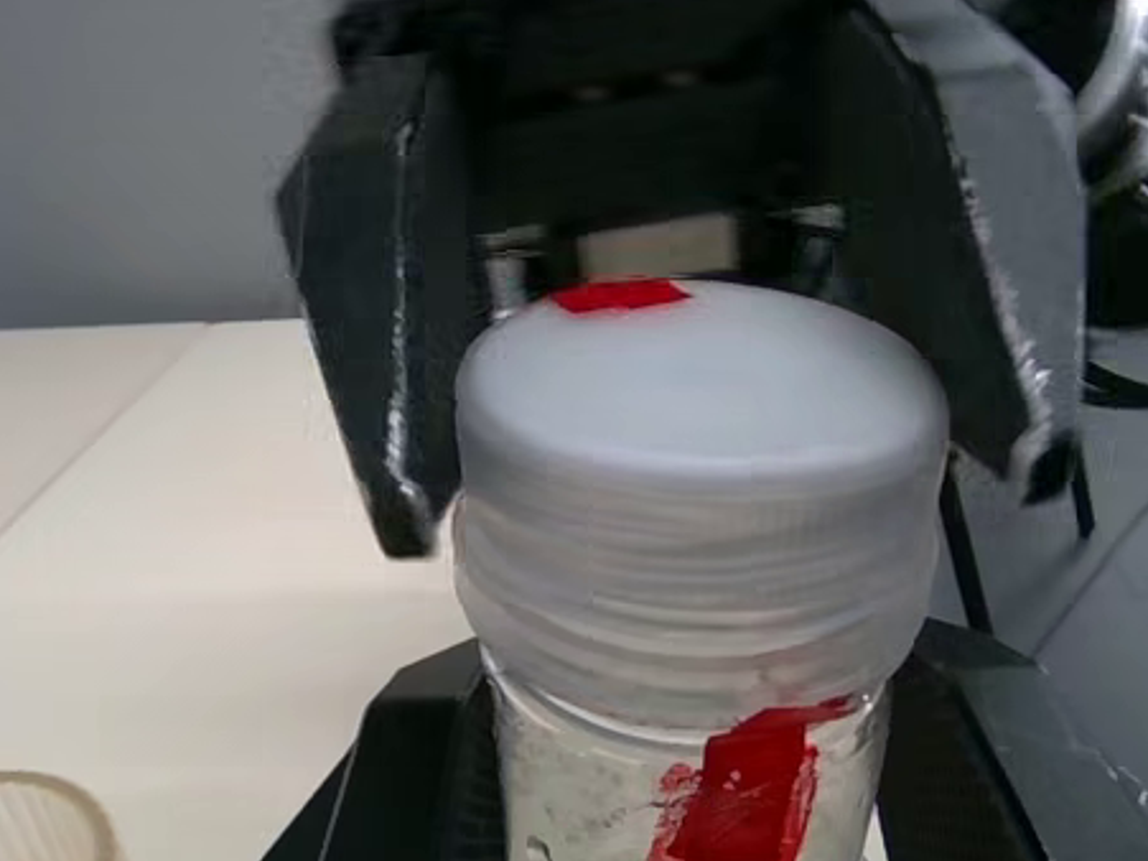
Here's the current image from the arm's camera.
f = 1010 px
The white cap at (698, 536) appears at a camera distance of 6 cm.
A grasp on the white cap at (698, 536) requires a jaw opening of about 3 cm.
